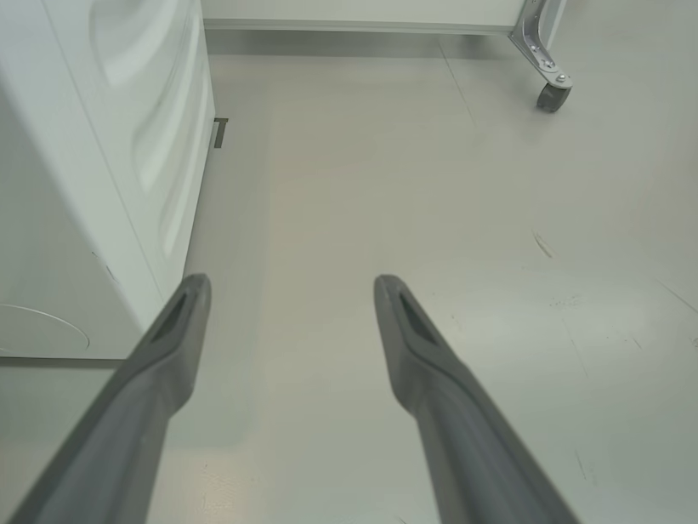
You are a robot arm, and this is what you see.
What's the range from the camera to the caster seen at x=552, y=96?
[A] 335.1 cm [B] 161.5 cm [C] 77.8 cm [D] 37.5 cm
C
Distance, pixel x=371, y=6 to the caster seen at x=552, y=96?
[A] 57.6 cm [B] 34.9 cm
B
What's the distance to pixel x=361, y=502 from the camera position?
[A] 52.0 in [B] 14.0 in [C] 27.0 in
B
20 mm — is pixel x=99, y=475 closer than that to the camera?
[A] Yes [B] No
B
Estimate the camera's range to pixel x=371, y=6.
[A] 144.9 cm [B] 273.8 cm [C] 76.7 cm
C
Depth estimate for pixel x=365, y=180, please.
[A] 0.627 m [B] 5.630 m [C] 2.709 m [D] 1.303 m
A
